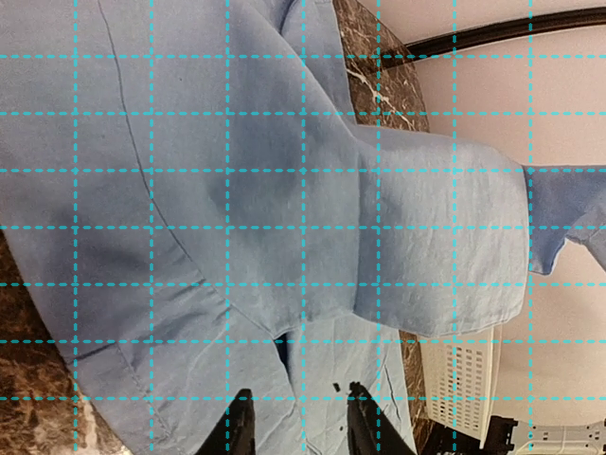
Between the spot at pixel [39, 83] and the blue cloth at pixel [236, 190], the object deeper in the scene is the blue cloth at pixel [236, 190].
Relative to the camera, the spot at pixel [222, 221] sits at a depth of 14 cm.
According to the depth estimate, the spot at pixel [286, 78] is 16 cm from the camera.
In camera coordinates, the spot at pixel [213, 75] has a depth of 14 cm.
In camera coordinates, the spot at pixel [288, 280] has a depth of 17 cm.
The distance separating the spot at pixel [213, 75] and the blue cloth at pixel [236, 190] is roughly 6 cm.
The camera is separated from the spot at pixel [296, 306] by 17 cm.
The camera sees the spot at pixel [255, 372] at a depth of 15 cm.
